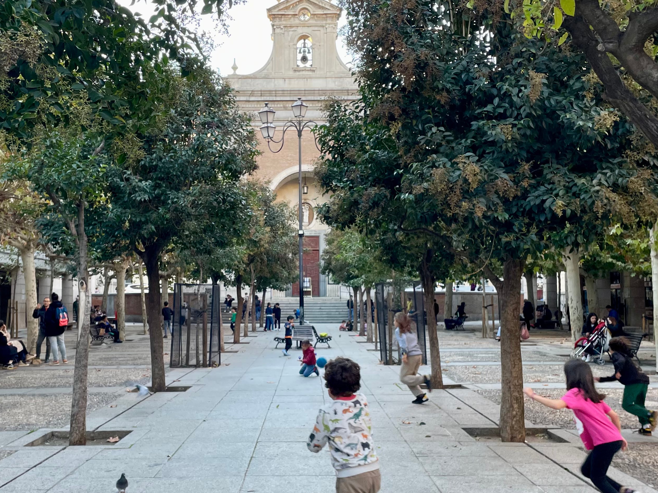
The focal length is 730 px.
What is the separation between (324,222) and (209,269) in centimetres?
1589

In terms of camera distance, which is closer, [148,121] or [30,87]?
[30,87]

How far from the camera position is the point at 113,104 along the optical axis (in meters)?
5.72

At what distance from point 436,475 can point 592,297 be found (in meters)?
34.5

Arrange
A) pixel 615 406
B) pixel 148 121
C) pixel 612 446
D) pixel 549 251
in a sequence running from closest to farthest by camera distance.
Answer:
1. pixel 612 446
2. pixel 148 121
3. pixel 615 406
4. pixel 549 251

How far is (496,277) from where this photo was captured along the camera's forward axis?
9.40 meters

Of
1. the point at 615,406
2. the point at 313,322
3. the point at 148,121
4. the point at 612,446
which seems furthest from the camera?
the point at 313,322

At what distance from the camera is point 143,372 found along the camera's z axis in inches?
696

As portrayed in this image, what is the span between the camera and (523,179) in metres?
7.92

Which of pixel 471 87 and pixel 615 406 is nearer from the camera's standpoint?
pixel 471 87

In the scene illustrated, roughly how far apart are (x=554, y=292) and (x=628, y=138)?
37929 mm

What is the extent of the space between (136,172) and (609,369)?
12690 millimetres

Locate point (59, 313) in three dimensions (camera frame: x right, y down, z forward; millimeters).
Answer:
(-7376, 1825, 19509)

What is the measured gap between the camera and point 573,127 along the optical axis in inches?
304

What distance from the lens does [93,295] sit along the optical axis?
48.8 metres

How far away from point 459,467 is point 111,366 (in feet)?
45.5

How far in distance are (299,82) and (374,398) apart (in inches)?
1886

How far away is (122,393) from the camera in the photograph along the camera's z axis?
13.4m

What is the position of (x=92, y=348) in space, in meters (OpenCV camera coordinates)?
(-8.99, 3.90, 27.21)

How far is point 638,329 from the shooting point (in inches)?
872

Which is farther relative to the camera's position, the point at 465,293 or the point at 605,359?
the point at 465,293

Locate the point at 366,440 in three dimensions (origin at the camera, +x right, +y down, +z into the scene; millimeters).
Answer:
(217, 1141, 4286)

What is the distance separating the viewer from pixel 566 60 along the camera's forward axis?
8.30 meters
